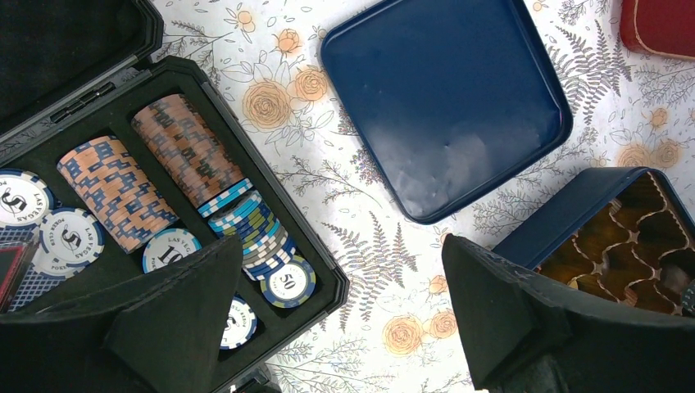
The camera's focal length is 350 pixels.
fingertip distance (the poker chip case near <324, 291>) = 4.8 in
forward reach from the gripper tips to the red lid near <660, 24> = 10.8 in
the red lid near <660, 24> lateral offset from jaws = 12.2 in right
